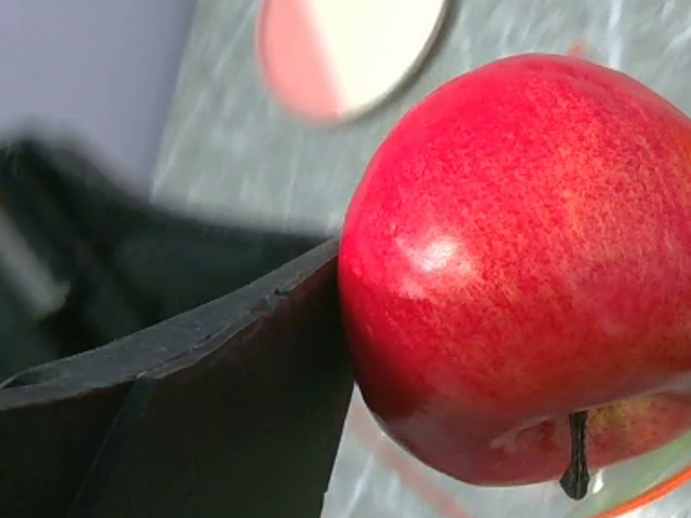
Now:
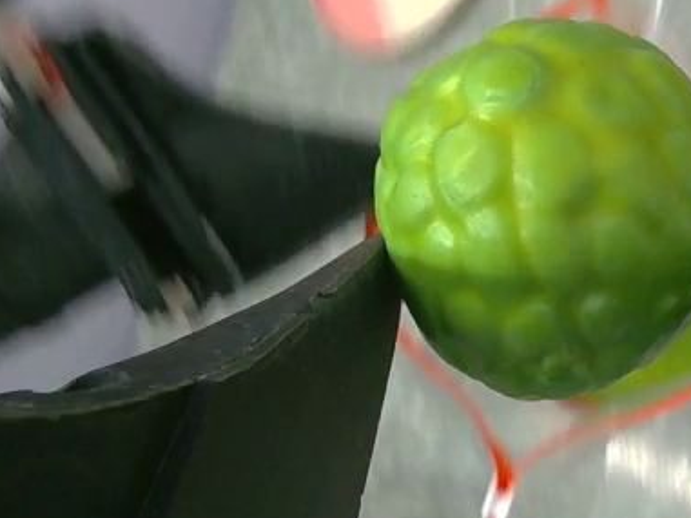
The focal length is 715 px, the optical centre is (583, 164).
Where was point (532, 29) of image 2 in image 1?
moved
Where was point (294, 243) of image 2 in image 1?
moved
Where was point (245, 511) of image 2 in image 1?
on the gripper
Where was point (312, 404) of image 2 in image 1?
on the gripper
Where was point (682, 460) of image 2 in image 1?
out of view
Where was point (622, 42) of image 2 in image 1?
moved
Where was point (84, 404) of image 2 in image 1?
on the gripper
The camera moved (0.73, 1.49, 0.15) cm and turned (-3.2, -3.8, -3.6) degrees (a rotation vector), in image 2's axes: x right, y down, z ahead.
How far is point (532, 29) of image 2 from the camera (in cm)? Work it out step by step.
Match in image 1: it moved, so can't triangulate
Estimated depth ≈ 13.2 cm
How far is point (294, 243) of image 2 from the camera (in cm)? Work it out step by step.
Match in image 1: it moved, so can't triangulate
Estimated depth ≈ 23.9 cm
